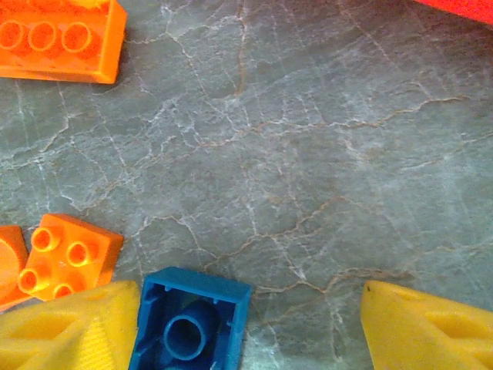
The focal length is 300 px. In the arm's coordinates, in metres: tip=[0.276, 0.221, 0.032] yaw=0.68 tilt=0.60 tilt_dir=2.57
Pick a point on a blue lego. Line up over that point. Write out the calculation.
Blue lego: at (192, 312)
Where the gripper would land: (260, 283)
Gap right in the picture ≈ -0.019 m
Gap up in the picture ≈ -0.006 m
Picture right, in the arm's axes = (cos(yaw), sin(yaw)) = (cos(0.68), sin(0.68)) = (0.778, 0.629)
Picture up, in the arm's axes = (-sin(yaw), cos(yaw)) = (-0.629, 0.778)
Move = gap right × picture right + gap up × picture up = -0.019 × (0.778, 0.629) + (-0.006) × (-0.629, 0.778) = (-0.011, -0.017) m
New position = tip + move = (0.276, 0.221) + (-0.011, -0.017) = (0.265, 0.204) m
Length of the move = √((-0.011)² + (-0.017)²) = 0.02025 m
Lined up before moving (within 0.02 m)? 0.02025 ≥ 0.02, so no
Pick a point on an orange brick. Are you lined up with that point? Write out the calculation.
Orange brick: at (74, 253)
Where the gripper would land: (260, 283)
Gap right in the picture ≈ -0.067 m
Gap up in the picture ≈ 0.011 m
Picture right, in the arm's axes = (cos(yaw), sin(yaw)) = (cos(0.68), sin(0.68)) = (0.778, 0.629)
Picture up, in the arm's axes = (-sin(yaw), cos(yaw)) = (-0.629, 0.778)
Move = gap right × picture right + gap up × picture up = -0.067 × (0.778, 0.629) + 0.011 × (-0.629, 0.778) = (-0.059, -0.034) m
New position = tip + move = (0.276, 0.221) + (-0.059, -0.034) = (0.217, 0.187) m
Length of the move = √((-0.059)² + (-0.034)²) = 0.068 m
Lined up (within 0.02 m)? 0.068 ≥ 0.02, so no
